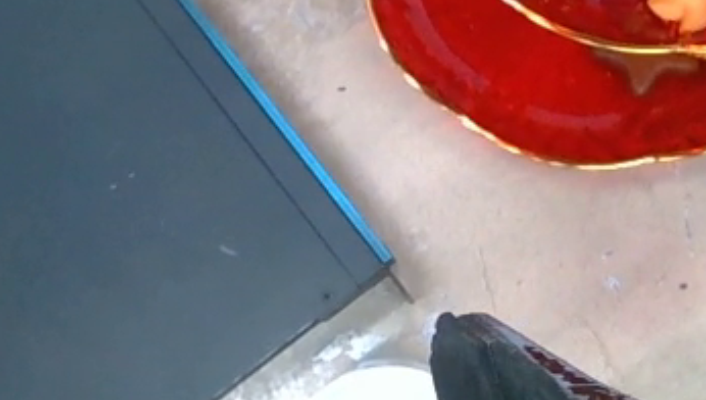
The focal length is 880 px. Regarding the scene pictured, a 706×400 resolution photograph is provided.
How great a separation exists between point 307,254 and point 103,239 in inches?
4.00

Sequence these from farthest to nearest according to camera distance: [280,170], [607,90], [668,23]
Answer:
[607,90] → [280,170] → [668,23]

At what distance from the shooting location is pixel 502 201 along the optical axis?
45.0 centimetres

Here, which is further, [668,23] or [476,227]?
[476,227]

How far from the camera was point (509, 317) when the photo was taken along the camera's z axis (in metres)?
0.444

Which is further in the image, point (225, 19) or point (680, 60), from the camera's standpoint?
point (225, 19)

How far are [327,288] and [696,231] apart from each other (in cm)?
18.1

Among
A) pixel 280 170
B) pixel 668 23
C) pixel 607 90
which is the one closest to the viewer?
pixel 668 23

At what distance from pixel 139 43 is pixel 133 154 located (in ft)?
0.183

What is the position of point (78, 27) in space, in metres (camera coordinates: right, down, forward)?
(-0.140, -0.088, 0.434)

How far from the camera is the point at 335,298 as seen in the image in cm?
40.8

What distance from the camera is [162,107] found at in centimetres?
42.5

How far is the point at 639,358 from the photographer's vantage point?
17.21 inches

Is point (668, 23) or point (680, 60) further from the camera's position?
point (680, 60)

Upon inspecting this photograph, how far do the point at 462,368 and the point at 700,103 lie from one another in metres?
0.335

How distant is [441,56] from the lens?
0.434m

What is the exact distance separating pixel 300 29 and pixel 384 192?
0.098 meters

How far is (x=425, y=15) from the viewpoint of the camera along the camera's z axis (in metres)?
0.439

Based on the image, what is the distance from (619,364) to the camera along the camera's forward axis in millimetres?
437

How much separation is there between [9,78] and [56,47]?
0.029 metres

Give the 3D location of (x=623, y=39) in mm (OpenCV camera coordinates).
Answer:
(93, -56, 316)

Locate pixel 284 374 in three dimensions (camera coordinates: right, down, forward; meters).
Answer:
(-0.036, 0.089, 0.450)

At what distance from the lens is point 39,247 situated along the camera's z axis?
42.4cm
